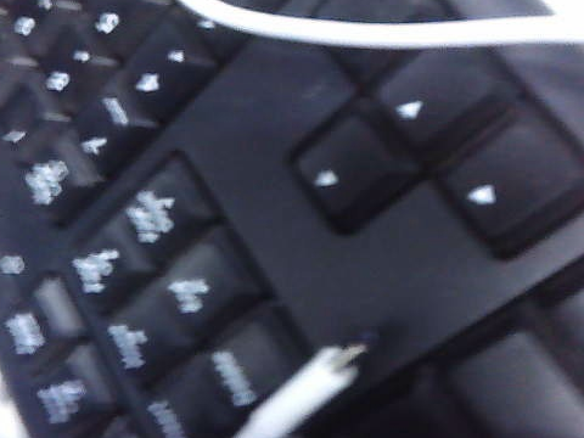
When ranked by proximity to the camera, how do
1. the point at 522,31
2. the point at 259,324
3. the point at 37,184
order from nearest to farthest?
1. the point at 522,31
2. the point at 259,324
3. the point at 37,184

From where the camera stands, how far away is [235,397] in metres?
0.110

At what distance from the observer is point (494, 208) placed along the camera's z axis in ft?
0.300

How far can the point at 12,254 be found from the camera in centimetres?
14.0

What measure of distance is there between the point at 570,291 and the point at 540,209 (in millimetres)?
13

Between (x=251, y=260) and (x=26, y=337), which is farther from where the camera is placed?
(x=26, y=337)

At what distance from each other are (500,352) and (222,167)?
0.062 m

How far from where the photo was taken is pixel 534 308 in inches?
3.51

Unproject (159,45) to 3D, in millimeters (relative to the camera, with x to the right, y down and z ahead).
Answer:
(-29, -38, 119)

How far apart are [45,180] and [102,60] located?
0.033 meters

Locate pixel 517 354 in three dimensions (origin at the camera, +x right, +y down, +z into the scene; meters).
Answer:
(0.035, 0.021, 0.089)

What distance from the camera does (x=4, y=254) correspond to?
0.141m

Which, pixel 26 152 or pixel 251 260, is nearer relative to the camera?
pixel 251 260

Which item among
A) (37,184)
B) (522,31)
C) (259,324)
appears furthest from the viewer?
(37,184)

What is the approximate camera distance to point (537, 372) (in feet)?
0.287

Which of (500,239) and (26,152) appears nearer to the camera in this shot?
(500,239)

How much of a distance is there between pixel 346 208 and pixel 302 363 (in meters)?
0.030

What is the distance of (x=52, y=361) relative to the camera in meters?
0.132

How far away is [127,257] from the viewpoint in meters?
0.122

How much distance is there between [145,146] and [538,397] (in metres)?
0.090

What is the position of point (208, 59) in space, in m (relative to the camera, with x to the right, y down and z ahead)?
(-0.017, -0.033, 0.115)

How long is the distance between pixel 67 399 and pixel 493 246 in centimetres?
10.2

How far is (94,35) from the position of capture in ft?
0.416
